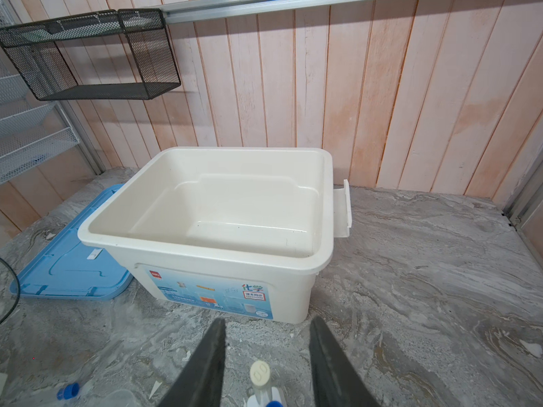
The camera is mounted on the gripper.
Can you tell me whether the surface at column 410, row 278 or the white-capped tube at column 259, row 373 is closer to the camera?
the white-capped tube at column 259, row 373
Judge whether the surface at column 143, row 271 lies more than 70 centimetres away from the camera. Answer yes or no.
no
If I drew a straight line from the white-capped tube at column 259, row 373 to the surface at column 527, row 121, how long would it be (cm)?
60.4 centimetres
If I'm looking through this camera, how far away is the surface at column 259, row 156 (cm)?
41.4 centimetres
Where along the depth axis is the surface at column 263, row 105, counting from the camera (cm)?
54.0 centimetres
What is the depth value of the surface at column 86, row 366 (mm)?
331 millimetres
